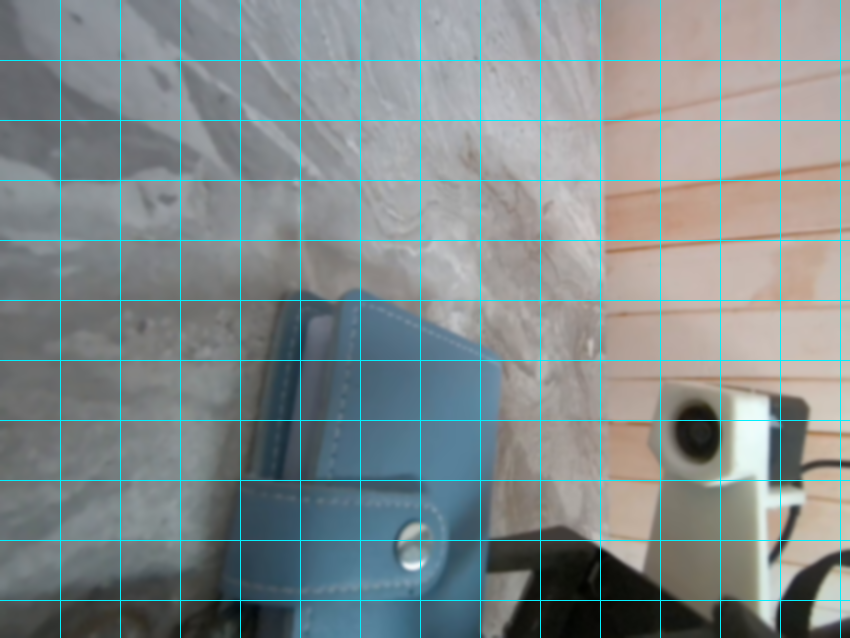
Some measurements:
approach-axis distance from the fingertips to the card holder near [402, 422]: 0.035 m
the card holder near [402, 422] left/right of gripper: left
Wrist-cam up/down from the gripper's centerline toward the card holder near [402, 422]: up
